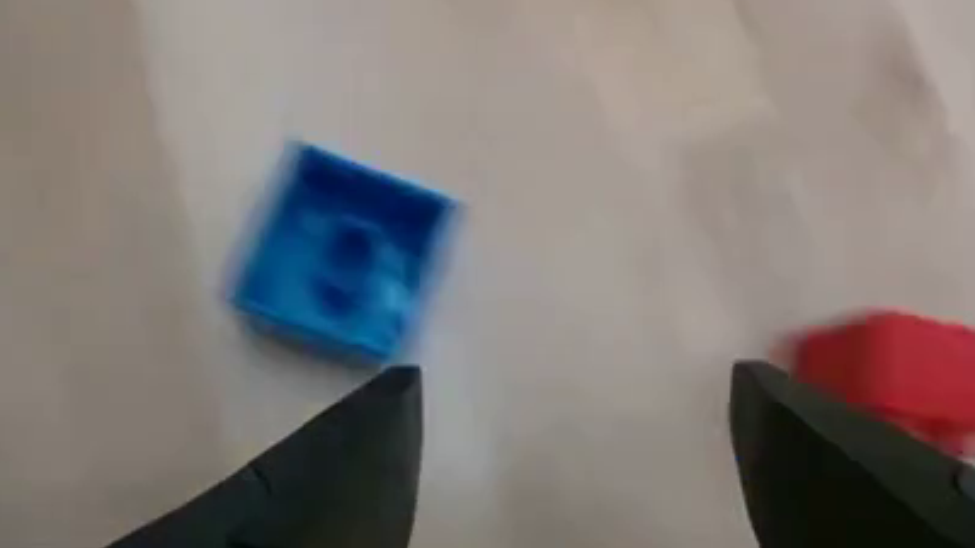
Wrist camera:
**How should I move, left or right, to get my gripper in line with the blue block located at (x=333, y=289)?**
left

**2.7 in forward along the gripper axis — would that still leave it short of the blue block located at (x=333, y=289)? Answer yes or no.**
no

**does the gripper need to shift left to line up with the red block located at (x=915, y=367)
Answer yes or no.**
no

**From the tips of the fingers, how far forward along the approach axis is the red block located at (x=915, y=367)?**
3 cm

